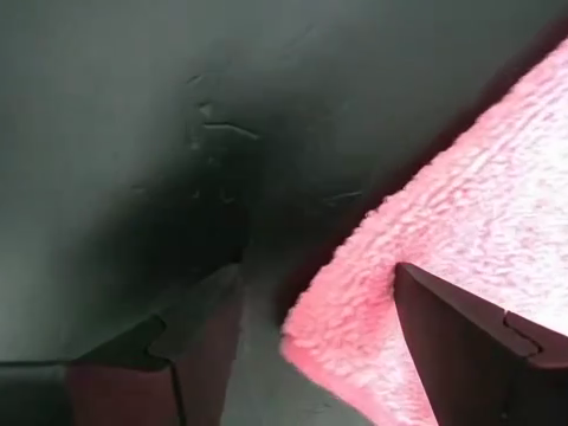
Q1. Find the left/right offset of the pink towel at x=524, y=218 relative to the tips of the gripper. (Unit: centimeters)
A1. right by 6.3 centimeters

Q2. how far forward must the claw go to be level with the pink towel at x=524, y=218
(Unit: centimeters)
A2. 1.2 centimeters

